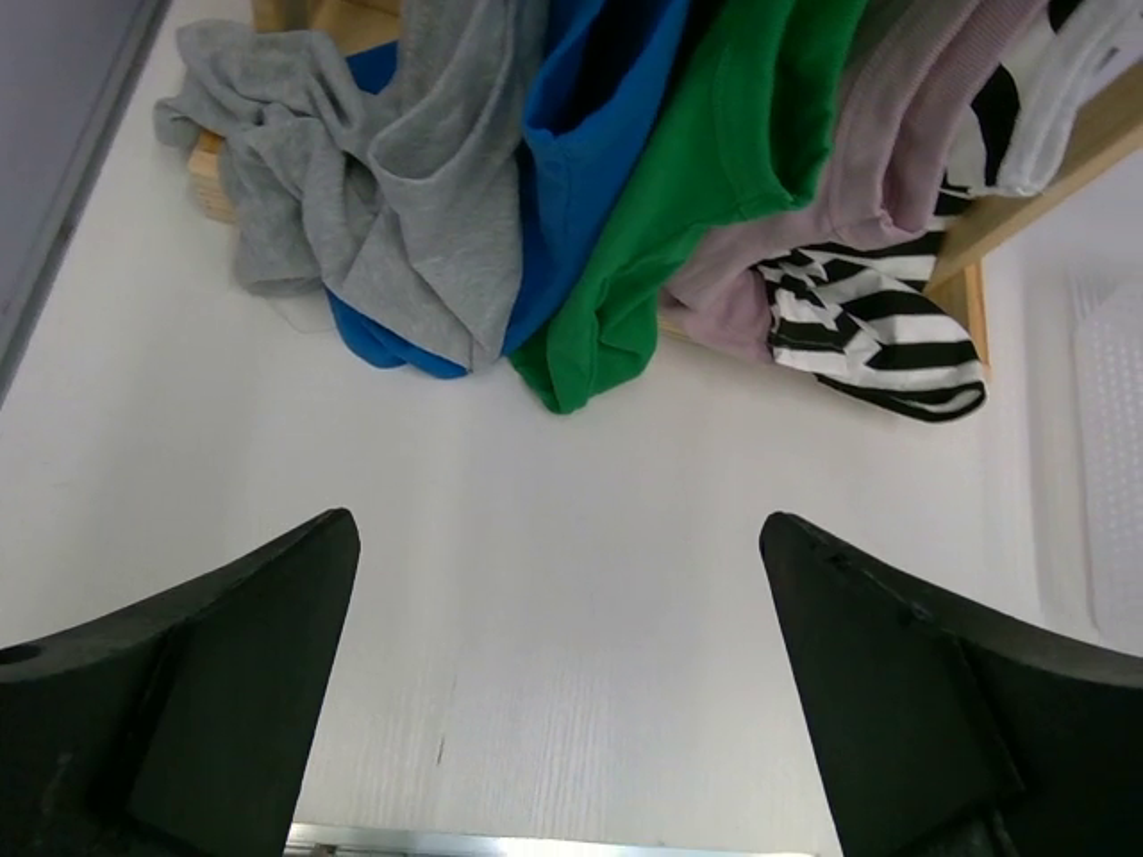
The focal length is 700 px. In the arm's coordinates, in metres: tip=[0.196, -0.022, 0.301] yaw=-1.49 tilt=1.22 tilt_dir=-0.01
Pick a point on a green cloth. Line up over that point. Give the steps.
Green cloth: at (736, 152)
Spot straight below the gripper: (456, 625)
Offset right in the image ≈ 0.080 m
Offset up in the image ≈ 0.165 m
Image right, in the arm's axes = (cos(yaw), sin(yaw)) = (cos(-1.49), sin(-1.49)) = (0.081, -0.997)
Image up, in the arm's axes = (-sin(yaw), cos(yaw)) = (0.997, 0.081)
Move = offset right * image right + offset up * image up = 0.080 * (0.081, -0.997) + 0.165 * (0.997, 0.081) = (0.171, -0.066) m
New position = tip + move = (0.196, -0.022) + (0.171, -0.066) = (0.367, -0.088) m
Length of the move = sqrt(0.171^2 + (-0.066)^2) = 0.183 m
Lined up before moving (within 0.02 m)? 0.183 >= 0.02, so no
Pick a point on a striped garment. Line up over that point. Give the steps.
Striped garment: at (854, 322)
Spot straight below the gripper: (456, 625)
Offset right in the image ≈ 0.259 m
Offset up in the image ≈ 0.208 m
Image right, in the arm's axes = (cos(yaw), sin(yaw)) = (cos(-1.49), sin(-1.49)) = (0.081, -0.997)
Image up, in the arm's axes = (-sin(yaw), cos(yaw)) = (0.997, 0.081)
Move = offset right * image right + offset up * image up = 0.259 * (0.081, -0.997) + 0.208 * (0.997, 0.081) = (0.228, -0.241) m
New position = tip + move = (0.196, -0.022) + (0.228, -0.241) = (0.424, -0.263) m
Length of the move = sqrt(0.228^2 + (-0.241)^2) = 0.332 m
Lined up before moving (within 0.02 m)? 0.332 >= 0.02, so no
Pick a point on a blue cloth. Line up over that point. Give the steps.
Blue cloth: at (597, 90)
Spot straight below the gripper: (456, 625)
Offset right in the image ≈ 0.026 m
Offset up in the image ≈ 0.194 m
Image right, in the arm's axes = (cos(yaw), sin(yaw)) = (cos(-1.49), sin(-1.49)) = (0.081, -0.997)
Image up, in the arm's axes = (-sin(yaw), cos(yaw)) = (0.997, 0.081)
Move = offset right * image right + offset up * image up = 0.026 * (0.081, -0.997) + 0.194 * (0.997, 0.081) = (0.196, -0.010) m
New position = tip + move = (0.196, -0.022) + (0.196, -0.010) = (0.392, -0.032) m
Length of the move = sqrt(0.196^2 + (-0.010)^2) = 0.196 m
Lined up before moving (within 0.02 m)? 0.196 >= 0.02, so no
